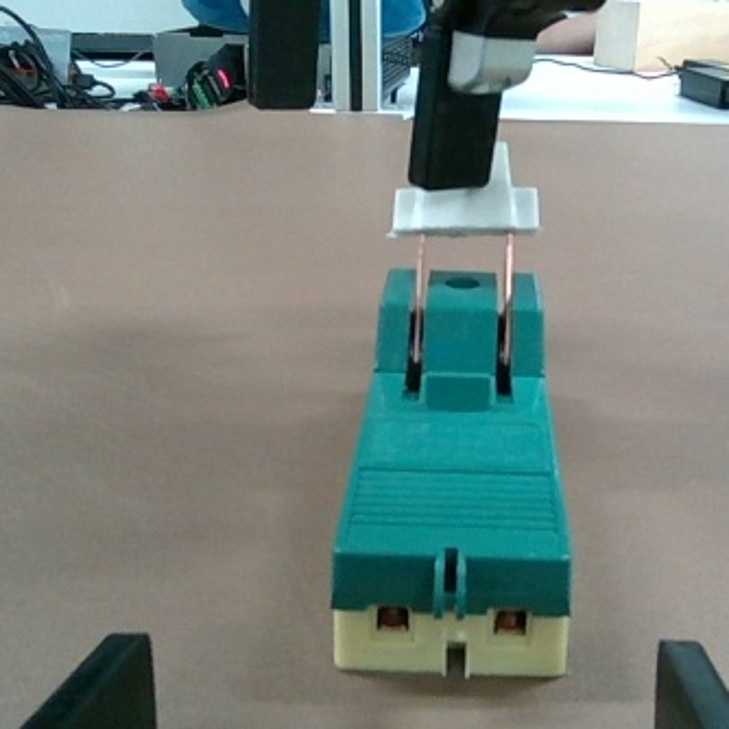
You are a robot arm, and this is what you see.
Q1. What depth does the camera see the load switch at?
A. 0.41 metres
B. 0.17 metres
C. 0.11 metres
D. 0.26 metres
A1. B.

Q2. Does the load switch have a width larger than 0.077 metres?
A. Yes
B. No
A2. B.

